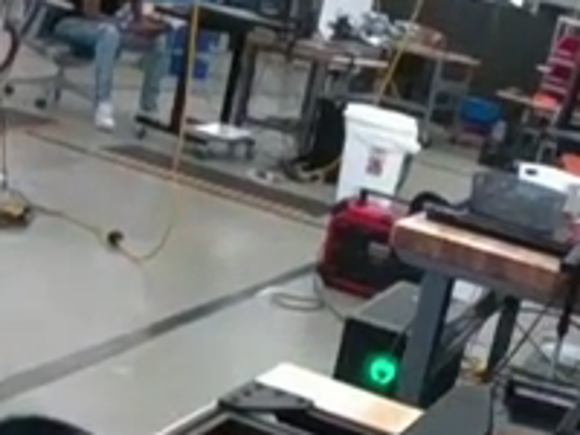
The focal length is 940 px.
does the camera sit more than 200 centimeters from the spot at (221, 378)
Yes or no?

Yes

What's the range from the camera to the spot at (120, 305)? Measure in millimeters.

About 3582 millimeters

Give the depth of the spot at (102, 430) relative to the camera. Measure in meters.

About 2.624 meters

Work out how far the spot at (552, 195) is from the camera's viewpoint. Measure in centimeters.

About 192.9 centimeters

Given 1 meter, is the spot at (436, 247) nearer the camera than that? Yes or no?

No

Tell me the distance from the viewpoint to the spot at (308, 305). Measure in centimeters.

About 392.7 centimeters

